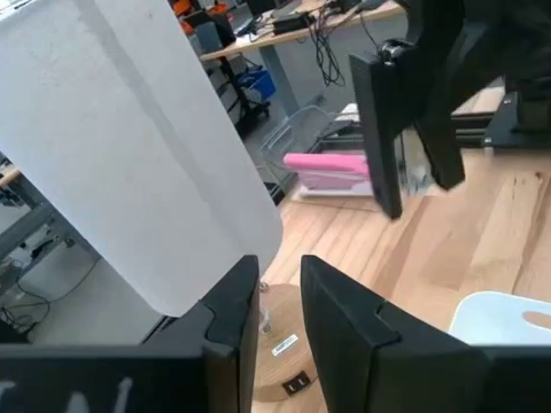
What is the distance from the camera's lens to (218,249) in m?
0.286

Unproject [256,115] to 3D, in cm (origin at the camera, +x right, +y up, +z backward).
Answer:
(-18.4, 85.3, -348.6)

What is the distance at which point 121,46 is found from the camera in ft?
0.658

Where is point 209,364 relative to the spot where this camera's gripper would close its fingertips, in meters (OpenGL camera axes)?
(-0.008, 0.004, 0.073)

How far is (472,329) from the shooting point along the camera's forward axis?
0.323 meters

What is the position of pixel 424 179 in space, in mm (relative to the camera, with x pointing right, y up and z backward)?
(107, 19, -277)

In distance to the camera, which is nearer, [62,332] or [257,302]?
[257,302]

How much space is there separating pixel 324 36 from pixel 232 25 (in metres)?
1.194

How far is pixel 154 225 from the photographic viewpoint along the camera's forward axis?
0.255m

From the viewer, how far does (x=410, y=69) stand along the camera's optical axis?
0.781 ft

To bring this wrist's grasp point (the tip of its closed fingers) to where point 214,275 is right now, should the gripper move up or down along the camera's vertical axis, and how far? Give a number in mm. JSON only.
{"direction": "down", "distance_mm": 35}

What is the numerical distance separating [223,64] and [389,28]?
63.56 inches

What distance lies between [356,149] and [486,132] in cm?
22.8

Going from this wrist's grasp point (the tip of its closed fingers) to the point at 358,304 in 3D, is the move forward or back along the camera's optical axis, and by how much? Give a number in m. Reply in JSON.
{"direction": "back", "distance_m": 0.035}

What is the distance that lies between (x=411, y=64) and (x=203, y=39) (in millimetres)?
2754

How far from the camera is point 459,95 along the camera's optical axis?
233mm

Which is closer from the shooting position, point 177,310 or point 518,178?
point 177,310

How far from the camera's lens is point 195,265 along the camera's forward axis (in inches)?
11.19

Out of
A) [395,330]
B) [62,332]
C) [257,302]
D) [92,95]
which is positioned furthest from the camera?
[62,332]

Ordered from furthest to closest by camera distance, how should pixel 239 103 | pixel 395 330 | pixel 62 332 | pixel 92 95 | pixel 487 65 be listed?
pixel 239 103 → pixel 62 332 → pixel 487 65 → pixel 92 95 → pixel 395 330

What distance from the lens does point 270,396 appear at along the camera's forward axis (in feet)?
1.325

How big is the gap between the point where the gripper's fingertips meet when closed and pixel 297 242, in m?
0.493

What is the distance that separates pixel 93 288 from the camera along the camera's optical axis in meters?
2.231

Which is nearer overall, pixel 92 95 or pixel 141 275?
pixel 92 95

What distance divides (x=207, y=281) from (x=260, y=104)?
3384mm

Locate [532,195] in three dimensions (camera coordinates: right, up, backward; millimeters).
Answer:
(326, 14, -496)

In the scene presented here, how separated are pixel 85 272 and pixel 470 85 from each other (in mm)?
2664
